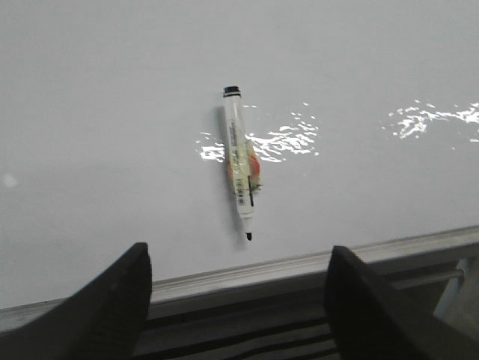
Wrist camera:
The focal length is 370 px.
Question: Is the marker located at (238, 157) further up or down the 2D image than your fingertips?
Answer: up

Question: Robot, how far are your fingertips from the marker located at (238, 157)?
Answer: 202 millimeters

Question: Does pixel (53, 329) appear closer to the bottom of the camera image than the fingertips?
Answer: yes

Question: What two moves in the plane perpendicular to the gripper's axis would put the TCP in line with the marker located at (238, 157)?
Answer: right by 2 millimeters, down by 33 millimeters

